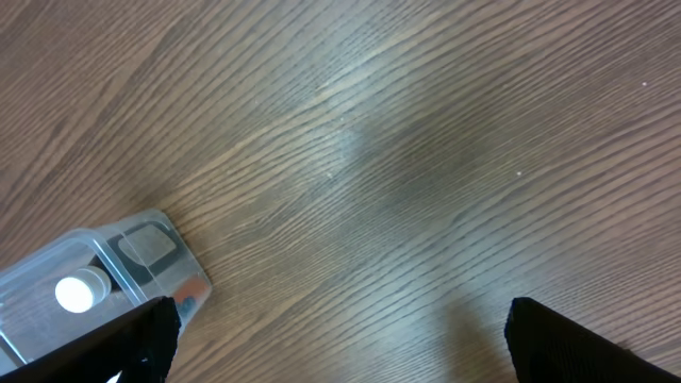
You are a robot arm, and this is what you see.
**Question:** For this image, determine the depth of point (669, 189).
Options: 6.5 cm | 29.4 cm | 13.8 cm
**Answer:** 29.4 cm

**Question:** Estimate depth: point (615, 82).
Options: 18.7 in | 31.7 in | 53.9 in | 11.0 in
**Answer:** 11.0 in

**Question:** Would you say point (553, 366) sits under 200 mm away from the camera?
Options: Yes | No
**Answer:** Yes

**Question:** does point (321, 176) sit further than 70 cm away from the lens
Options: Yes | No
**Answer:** No

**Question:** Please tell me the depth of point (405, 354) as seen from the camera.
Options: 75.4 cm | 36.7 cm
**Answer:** 36.7 cm

